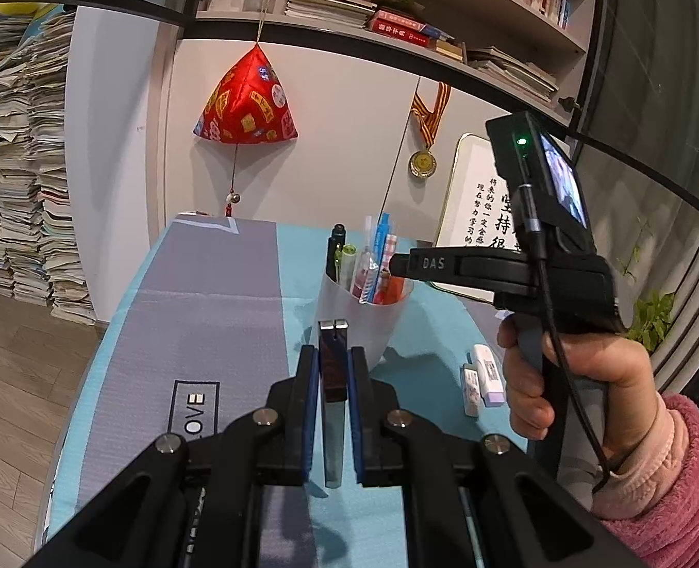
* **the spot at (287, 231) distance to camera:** 48.6 cm
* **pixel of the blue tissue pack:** no blue tissue pack in view
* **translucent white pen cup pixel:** (361, 324)
